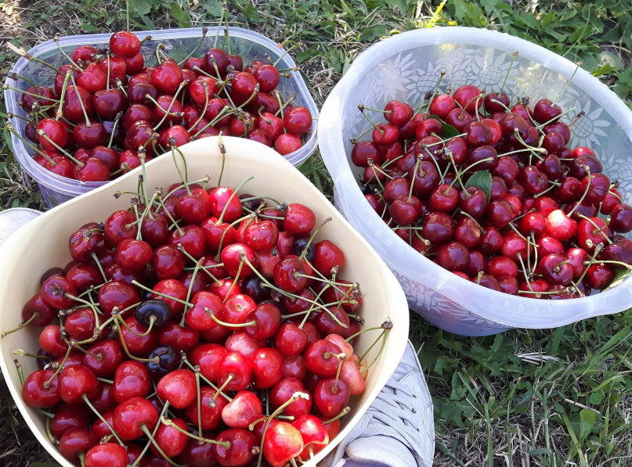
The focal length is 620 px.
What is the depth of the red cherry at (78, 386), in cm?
32.2
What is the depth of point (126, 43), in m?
0.490
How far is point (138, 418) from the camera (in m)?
0.320
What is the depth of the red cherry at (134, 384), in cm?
33.2
